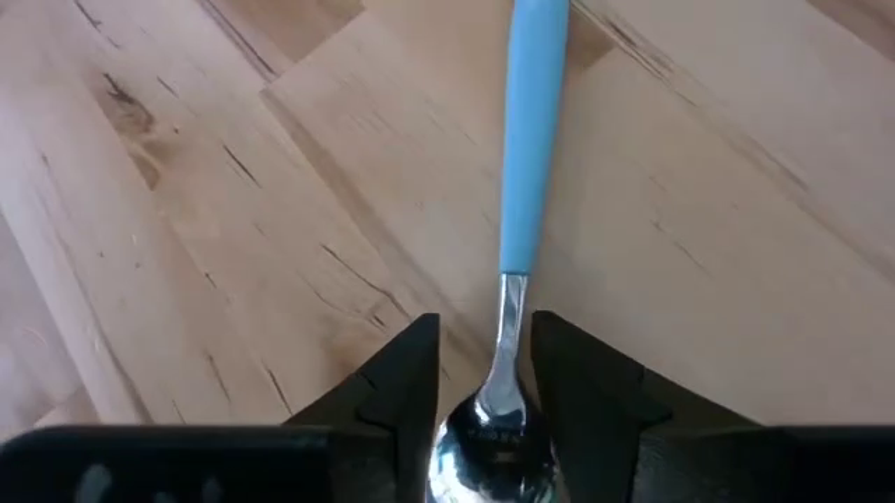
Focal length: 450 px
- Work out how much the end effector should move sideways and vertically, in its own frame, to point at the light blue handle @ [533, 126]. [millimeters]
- 8 millimeters to the right, 48 millimeters up
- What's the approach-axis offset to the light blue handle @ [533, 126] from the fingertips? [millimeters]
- 9 millimeters
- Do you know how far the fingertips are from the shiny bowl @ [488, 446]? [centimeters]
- 2.6 centimeters
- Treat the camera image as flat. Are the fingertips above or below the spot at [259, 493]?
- above
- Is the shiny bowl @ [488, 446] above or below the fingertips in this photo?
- below
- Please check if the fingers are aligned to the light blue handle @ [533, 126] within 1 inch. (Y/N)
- N
